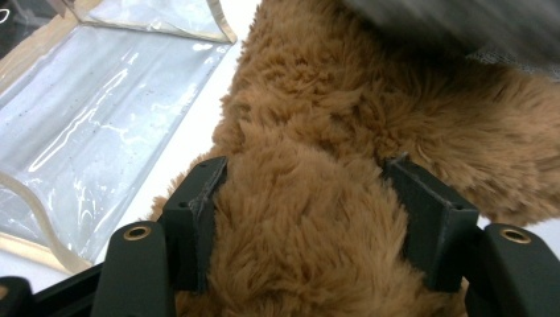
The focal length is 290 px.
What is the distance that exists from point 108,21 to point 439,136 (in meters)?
0.376

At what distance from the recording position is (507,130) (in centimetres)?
9.5

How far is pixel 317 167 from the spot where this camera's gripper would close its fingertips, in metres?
0.023

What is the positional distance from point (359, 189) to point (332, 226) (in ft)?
0.052

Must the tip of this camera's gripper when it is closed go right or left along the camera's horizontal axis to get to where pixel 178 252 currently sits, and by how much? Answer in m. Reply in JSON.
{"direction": "left", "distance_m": 0.034}

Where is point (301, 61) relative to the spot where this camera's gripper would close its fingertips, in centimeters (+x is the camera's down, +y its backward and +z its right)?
(-4.6, -0.1, -0.1)

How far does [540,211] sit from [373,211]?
0.192ft

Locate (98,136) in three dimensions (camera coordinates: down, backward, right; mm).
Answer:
(-19, -250, -159)

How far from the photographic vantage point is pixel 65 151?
24.5cm

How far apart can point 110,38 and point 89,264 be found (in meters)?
0.250

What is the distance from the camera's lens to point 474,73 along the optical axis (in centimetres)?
9.9

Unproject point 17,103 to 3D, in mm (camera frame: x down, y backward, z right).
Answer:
(-54, -281, -259)

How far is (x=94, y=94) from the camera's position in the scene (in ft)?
0.907

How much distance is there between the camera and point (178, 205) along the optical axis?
0.071m

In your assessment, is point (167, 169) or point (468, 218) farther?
point (167, 169)

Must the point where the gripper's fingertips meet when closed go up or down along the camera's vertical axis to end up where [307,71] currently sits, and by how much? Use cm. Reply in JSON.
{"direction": "up", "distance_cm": 4.1}

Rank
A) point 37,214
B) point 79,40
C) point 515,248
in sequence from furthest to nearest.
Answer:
point 79,40 → point 37,214 → point 515,248

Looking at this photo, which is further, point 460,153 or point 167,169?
point 167,169

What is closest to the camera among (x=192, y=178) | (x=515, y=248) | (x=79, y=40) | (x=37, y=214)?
(x=515, y=248)

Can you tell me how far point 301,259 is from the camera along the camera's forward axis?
0.251ft

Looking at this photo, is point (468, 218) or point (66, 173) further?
point (66, 173)

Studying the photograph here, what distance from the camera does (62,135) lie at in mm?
254

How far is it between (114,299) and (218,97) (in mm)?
229

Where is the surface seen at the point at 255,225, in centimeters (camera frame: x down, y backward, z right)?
(1.9, -8.1, -0.7)

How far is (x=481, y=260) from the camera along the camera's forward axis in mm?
65

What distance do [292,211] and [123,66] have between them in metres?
0.289

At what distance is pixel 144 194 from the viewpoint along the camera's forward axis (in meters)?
0.217
